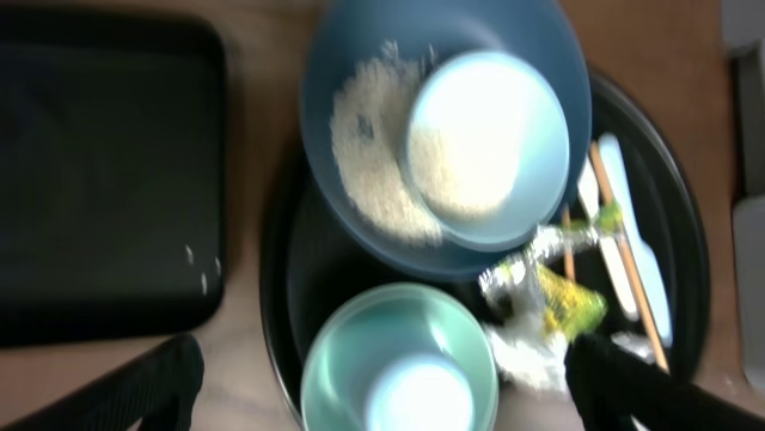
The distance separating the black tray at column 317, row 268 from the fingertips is 0.179 m.
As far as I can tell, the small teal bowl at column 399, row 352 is 0.204 m from the camera.
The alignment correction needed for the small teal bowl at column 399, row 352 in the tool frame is 0.008 m right and 0.081 m down.
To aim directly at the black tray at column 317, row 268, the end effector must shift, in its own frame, down.
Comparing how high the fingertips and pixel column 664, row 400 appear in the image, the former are higher.
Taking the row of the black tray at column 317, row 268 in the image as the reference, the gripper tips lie below it.
